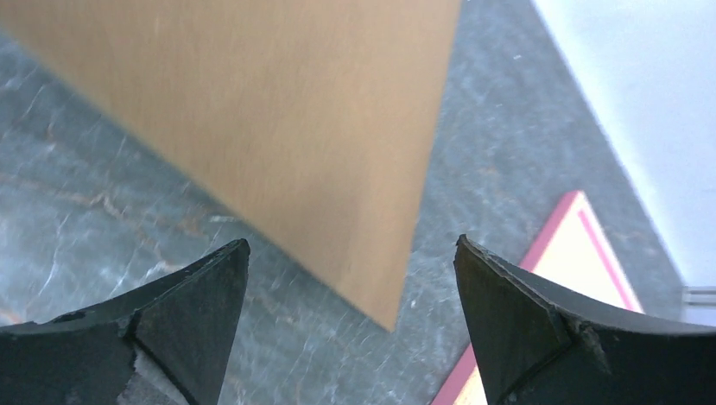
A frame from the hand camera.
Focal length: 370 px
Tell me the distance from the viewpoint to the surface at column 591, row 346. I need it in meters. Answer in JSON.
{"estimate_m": 0.062}
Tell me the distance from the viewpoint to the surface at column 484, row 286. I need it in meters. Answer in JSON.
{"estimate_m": 0.113}
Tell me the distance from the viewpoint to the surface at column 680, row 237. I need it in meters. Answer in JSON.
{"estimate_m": 0.648}
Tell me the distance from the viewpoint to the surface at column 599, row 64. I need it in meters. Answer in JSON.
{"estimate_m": 0.565}
